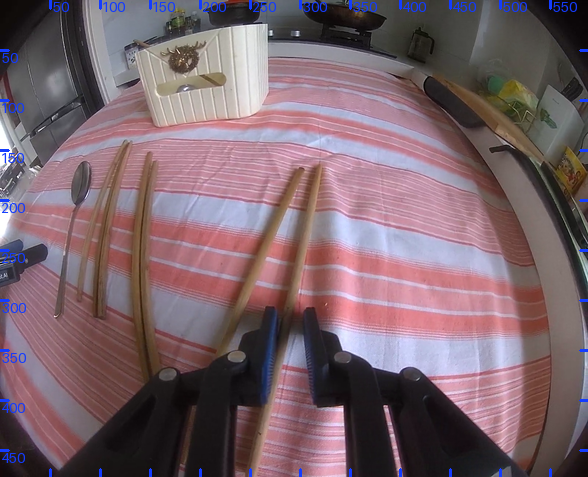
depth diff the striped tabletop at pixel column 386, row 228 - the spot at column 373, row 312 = 0.032 m.
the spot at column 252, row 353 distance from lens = 0.077 m.
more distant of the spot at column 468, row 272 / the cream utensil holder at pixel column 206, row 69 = The cream utensil holder at pixel column 206, row 69.
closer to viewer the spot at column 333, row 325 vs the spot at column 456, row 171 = The spot at column 333, row 325.
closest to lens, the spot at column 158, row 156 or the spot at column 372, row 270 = The spot at column 372, row 270.
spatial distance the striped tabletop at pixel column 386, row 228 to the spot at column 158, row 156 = 0.239 m.
